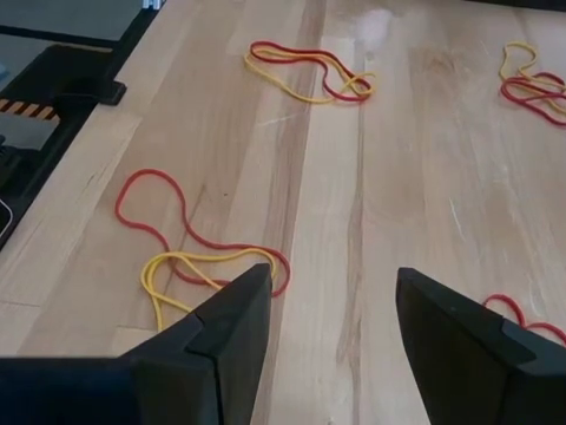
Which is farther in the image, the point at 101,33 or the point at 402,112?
the point at 101,33

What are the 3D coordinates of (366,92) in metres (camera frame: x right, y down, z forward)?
(0.079, -0.113, 0.358)

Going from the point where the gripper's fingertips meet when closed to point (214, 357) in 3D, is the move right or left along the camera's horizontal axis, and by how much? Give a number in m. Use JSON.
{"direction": "left", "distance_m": 0.027}

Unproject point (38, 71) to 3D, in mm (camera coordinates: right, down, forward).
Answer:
(-1080, -623, 1739)

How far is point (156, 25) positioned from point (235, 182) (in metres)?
0.242

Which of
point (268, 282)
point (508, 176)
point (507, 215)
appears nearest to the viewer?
point (268, 282)

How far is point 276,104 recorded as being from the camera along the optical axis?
13.56 inches

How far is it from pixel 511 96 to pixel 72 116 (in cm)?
40.1

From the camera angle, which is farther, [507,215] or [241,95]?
[241,95]

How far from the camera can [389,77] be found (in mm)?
374

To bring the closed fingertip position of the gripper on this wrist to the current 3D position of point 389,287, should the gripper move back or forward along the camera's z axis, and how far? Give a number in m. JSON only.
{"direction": "forward", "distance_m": 0.132}

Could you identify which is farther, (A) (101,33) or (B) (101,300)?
(A) (101,33)

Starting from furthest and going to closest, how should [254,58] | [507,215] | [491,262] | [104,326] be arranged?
[254,58] → [507,215] → [491,262] → [104,326]

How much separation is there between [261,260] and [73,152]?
0.175 meters

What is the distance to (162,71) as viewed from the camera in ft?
1.213

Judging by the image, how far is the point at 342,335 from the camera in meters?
0.222

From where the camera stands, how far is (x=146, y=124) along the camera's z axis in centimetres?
32.4

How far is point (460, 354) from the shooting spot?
0.231 ft

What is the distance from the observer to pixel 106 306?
0.230m

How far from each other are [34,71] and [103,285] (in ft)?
6.282

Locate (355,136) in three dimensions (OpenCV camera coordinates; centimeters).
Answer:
(6.2, -6.4, 32.2)

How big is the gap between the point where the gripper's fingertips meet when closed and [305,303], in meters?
0.130

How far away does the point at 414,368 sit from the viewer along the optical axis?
0.091 metres

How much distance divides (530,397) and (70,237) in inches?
10.64

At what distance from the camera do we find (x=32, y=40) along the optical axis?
1.887m

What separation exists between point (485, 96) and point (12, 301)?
1.353ft

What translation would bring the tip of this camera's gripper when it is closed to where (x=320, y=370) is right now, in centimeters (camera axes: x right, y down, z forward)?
(0.4, 6.8, 10.2)
